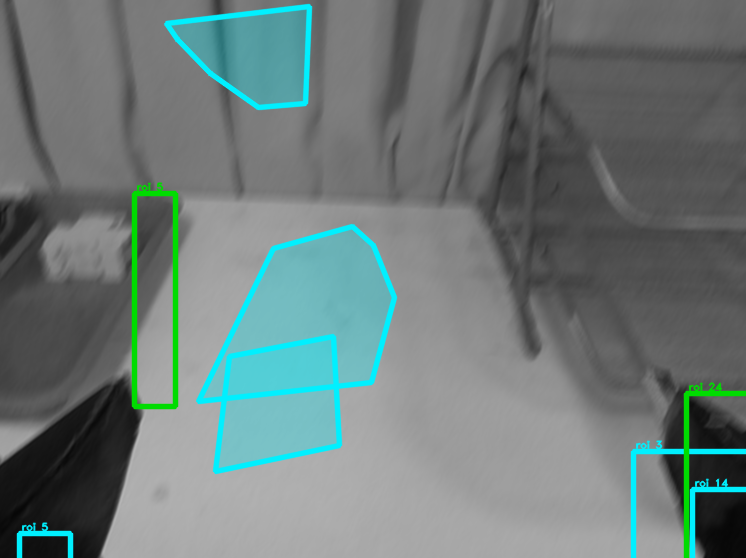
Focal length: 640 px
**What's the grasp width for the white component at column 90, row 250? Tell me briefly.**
Roughly 8.3 cm.

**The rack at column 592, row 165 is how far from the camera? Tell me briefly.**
Around 41.0 cm.

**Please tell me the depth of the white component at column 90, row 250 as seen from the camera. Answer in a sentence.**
It's about 57.7 cm away.

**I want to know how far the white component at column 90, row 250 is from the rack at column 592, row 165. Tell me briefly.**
~42.5 cm

